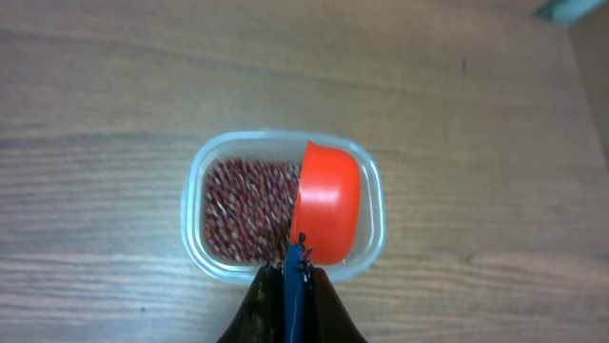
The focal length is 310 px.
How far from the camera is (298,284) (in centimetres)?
8.0

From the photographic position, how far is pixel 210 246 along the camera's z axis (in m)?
0.246

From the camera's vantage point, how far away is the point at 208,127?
32.0cm

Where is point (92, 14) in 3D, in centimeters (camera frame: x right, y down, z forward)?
(-22.3, -16.5, 32.6)

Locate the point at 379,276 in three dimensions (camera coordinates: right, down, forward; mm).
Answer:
(79, 109, 316)

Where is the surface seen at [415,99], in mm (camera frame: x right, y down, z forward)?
(143, -89, 389)

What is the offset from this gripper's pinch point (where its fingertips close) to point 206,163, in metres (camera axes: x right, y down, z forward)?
(-0.075, -0.040, 0.146)

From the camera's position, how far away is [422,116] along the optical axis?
384mm

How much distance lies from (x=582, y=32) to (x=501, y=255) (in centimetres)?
42.1

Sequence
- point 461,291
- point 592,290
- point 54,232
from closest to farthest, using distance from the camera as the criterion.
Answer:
point 54,232 → point 461,291 → point 592,290

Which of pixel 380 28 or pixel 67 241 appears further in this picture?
pixel 380 28

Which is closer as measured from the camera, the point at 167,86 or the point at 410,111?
the point at 167,86

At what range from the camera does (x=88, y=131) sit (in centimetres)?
29.3

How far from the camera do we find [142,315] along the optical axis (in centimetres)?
26.2

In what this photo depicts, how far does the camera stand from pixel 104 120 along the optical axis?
0.299 meters

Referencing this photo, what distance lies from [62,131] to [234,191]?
0.180m

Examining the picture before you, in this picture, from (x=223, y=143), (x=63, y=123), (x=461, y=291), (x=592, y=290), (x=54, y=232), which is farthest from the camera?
(x=592, y=290)

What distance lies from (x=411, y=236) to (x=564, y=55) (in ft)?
1.340

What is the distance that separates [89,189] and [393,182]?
0.305m

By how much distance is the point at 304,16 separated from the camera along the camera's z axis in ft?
1.269

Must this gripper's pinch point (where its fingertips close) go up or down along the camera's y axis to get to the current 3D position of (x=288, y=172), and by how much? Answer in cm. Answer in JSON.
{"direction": "up", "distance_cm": 3.2}

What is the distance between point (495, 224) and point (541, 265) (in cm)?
7.4

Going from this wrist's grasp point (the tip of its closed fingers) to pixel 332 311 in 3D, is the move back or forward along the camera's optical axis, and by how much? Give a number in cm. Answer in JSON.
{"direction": "back", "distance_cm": 2.9}

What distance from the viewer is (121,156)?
0.293m

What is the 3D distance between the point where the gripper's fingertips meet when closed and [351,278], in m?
0.232

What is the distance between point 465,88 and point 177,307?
0.427 meters
